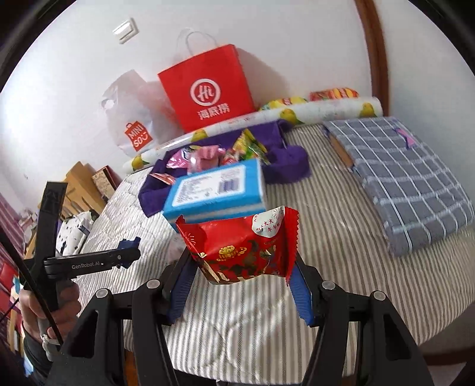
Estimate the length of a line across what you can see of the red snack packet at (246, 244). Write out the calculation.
True size ≈ 5.9 cm
Endpoints: (186, 246), (297, 244)
Apparent size = √((297 - 186)² + (246 - 244)²) = 111 px
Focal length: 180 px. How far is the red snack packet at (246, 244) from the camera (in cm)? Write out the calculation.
Depth = focal length · true size / apparent size = 180 · 5.9 / 111 = 9.6 cm
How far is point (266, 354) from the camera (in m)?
0.140
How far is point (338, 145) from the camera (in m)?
0.321
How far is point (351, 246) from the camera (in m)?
0.194
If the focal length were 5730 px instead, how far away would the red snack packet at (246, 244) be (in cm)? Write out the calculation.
Depth = focal length · true size / apparent size = 5730 · 5.9 / 111 = 304.6 cm
